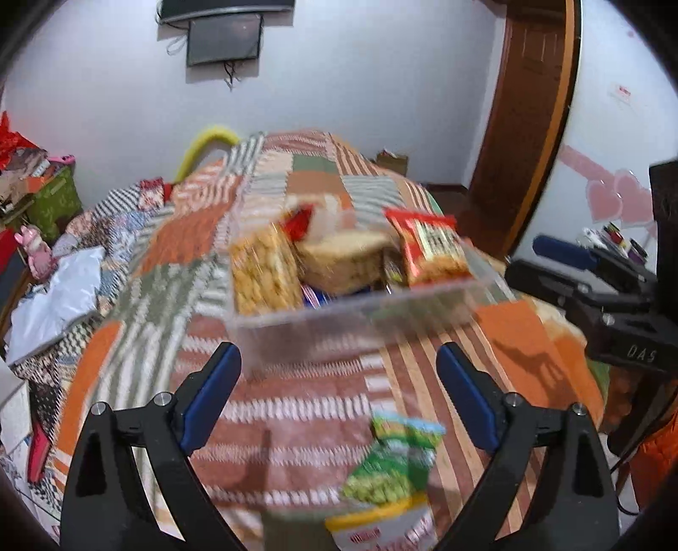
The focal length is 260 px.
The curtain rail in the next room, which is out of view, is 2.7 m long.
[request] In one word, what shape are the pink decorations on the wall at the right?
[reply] Heart
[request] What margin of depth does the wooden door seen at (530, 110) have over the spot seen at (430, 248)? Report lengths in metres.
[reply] 1.031
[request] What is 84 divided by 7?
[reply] 84 divided by 7 is 12.
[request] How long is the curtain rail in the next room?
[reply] The curtain rail in the next room is 2.7 m long.
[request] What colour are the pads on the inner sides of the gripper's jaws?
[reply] Dark blue
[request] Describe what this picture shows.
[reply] A black gripper with padded jaws reaches over a bed with a patchwork cover, where a clear plastic bin holds packaged food and more packets lie in front of it.
